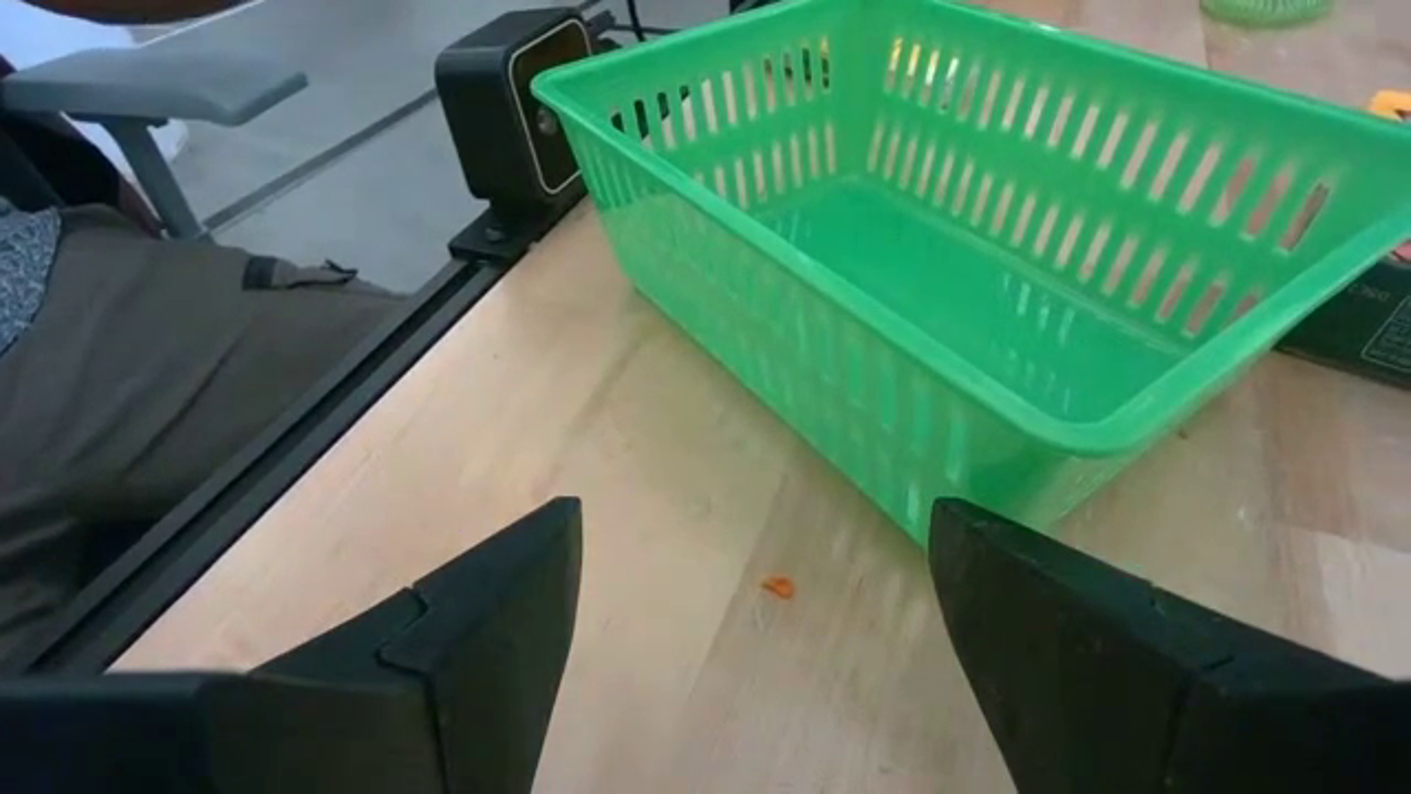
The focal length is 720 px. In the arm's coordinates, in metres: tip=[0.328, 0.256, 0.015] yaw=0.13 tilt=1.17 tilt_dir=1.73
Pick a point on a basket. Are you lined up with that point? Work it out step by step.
Basket: pixel (927, 263)
Spot straight below the gripper: (769, 618)
Gap right in the image ~ 0.052 m
Gap up in the image ~ 0.107 m
Image right, in the arm's axes = (cos(yaw), sin(yaw)) = (cos(0.13), sin(0.13)) = (0.992, 0.130)
Image up, in the arm's axes = (-sin(yaw), cos(yaw)) = (-0.130, 0.992)
Move = gap right * image right + gap up * image up = 0.052 * (0.992, 0.130) + 0.107 * (-0.130, 0.992) = (0.038, 0.113) m
Target = tip + move = (0.328, 0.256) + (0.038, 0.113) = (0.366, 0.369) m
Length of the move = sqrt(0.038**2 + 0.113**2) = 0.119 m
Lined up (within 0.02 m)? 0.119 >= 0.02, so no
